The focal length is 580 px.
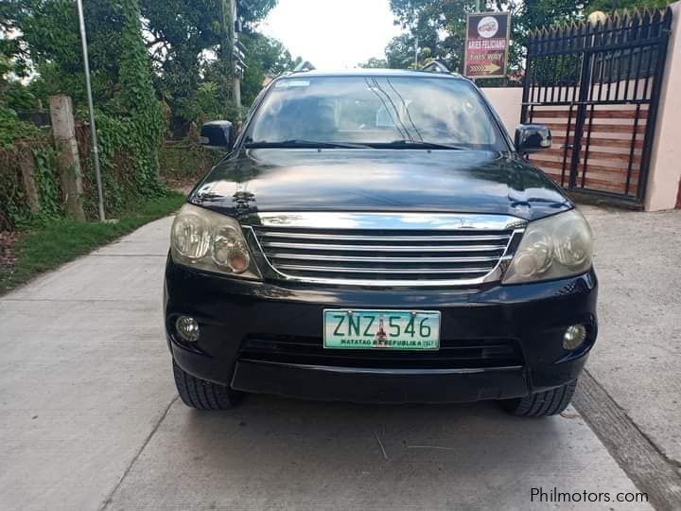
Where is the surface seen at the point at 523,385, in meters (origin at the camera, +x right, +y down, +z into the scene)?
(0.67, 0.48, 2.12)

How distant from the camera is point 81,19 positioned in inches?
262

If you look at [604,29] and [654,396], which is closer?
[654,396]

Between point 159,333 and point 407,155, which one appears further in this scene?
point 159,333

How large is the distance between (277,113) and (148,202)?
631 centimetres

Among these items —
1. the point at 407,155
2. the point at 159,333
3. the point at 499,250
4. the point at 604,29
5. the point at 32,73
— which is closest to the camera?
the point at 499,250

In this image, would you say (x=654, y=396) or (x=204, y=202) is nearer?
(x=204, y=202)

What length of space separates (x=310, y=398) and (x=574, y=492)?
107cm

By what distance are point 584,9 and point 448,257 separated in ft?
78.9

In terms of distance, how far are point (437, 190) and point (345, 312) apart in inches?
25.5

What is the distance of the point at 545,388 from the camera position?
7.17 ft

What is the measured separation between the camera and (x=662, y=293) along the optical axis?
437cm

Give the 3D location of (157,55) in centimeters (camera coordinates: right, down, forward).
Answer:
(-520, -569, 1650)

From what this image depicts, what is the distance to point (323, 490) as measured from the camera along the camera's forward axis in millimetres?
2227

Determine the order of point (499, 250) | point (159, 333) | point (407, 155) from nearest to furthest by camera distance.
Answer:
point (499, 250) < point (407, 155) < point (159, 333)

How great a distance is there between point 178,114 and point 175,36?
2.20 m

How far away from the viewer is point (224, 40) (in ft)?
55.4

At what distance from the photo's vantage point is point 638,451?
248cm

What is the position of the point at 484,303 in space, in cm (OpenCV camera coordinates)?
(51, 17, 204)

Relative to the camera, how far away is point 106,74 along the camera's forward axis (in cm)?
1394

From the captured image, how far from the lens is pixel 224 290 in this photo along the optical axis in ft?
6.93

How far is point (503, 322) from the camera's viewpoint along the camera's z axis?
2.04 metres

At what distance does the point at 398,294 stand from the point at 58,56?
1379cm
